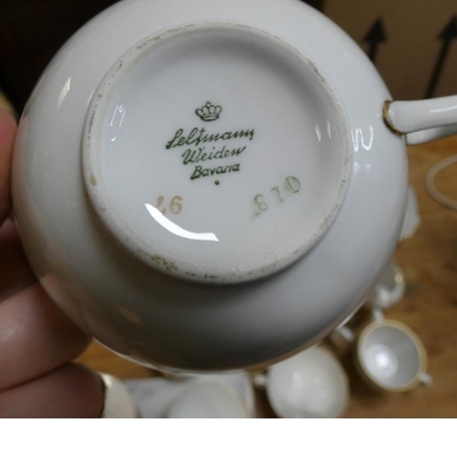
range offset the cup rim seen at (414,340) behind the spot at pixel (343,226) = 31.4 cm
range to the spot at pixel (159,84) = 62.6 cm
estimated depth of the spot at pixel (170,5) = 64.2 cm
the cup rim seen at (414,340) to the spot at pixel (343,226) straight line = 37.0 cm
